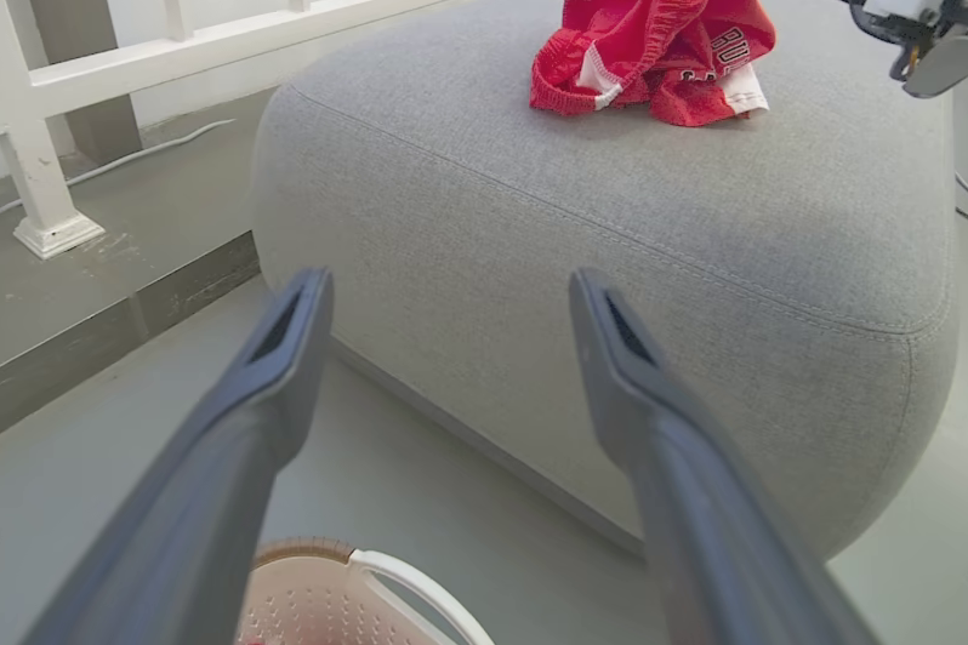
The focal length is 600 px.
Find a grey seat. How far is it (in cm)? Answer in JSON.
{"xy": [626, 203], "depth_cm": 36.5}
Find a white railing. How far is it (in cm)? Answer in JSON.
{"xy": [9, 68], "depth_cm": 55.2}
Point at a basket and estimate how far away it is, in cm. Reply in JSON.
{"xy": [432, 595], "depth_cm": 32.9}
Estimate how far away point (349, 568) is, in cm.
35.7
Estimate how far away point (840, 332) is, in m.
0.314
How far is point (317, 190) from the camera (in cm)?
46.6
